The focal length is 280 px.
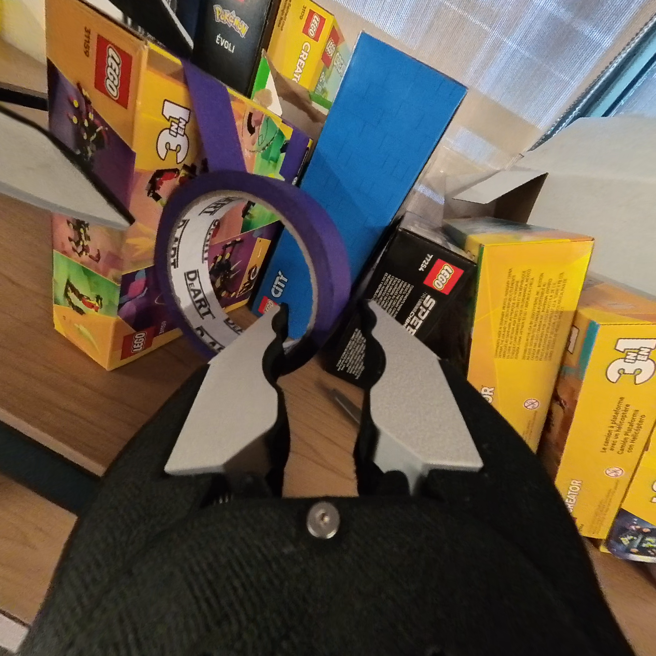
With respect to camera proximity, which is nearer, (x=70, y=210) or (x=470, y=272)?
(x=70, y=210)

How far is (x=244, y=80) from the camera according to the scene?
31.9 cm

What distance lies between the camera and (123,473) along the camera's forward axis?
61mm

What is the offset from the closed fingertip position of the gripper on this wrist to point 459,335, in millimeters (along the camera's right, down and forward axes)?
(117, 20, 89)

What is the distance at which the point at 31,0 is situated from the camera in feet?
1.918

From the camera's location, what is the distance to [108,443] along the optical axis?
13.5 centimetres

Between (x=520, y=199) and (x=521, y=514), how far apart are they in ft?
1.779

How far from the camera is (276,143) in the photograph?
0.170 m

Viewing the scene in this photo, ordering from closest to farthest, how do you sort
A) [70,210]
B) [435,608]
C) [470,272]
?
[435,608] → [70,210] → [470,272]

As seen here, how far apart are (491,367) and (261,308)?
20.5 cm

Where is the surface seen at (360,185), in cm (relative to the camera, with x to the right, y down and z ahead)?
(2.4, -10.3, 19.9)

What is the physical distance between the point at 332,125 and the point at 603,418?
27.0cm

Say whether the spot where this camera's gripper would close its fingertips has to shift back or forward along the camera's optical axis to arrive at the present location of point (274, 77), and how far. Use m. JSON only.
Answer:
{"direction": "forward", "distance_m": 0.108}

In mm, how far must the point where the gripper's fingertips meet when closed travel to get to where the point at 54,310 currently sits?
155

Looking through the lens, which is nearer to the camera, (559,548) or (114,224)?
(559,548)

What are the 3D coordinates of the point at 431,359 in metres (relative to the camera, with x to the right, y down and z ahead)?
(0.035, 0.011, 0.094)

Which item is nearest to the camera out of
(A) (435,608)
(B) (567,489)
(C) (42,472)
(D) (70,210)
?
(A) (435,608)

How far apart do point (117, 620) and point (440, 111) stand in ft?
0.786

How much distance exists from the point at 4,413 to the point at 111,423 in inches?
1.63

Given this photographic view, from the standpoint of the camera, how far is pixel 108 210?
0.086m

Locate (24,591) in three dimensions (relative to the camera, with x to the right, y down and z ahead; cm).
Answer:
(-43.7, 38.0, 39.6)

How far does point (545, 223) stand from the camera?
0.404 m

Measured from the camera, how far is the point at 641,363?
16.5 cm

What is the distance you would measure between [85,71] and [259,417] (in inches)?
5.24

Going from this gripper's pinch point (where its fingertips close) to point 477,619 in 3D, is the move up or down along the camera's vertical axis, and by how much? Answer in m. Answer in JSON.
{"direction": "down", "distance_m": 0.055}

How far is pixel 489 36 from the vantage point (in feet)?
1.548

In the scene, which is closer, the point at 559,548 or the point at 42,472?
the point at 559,548
